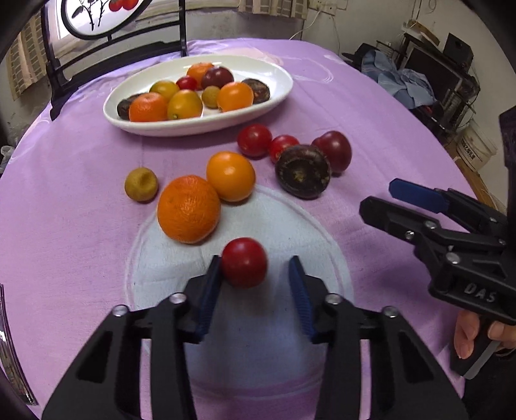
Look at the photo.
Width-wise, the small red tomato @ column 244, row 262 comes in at 1 in.
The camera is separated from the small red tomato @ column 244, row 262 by 4 in.
